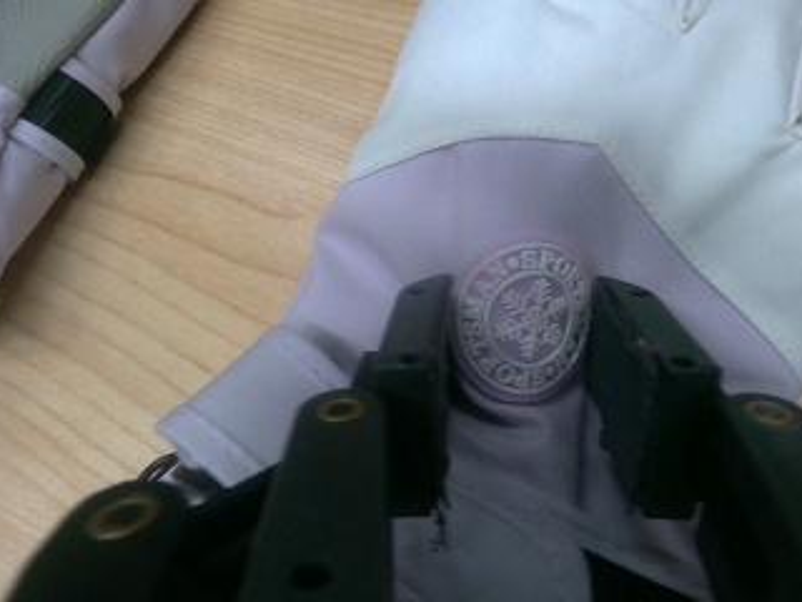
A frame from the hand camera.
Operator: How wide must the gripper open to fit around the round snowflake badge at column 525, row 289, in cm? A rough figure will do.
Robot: Close to 2 cm.
